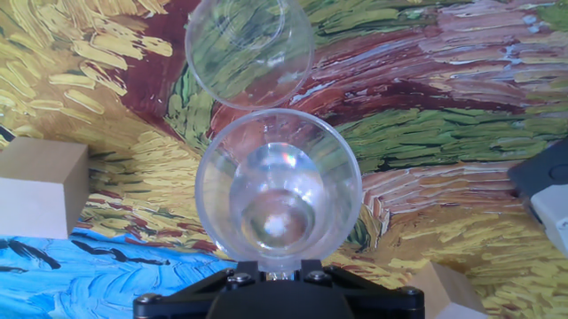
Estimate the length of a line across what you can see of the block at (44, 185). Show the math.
Real size ~ 8.2 cm
Opposite edges: (44, 140), (44, 237)
Apparent size = 237 - 140 = 97 px
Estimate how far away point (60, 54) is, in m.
0.32
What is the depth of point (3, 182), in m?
0.30
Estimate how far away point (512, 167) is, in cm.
41.4
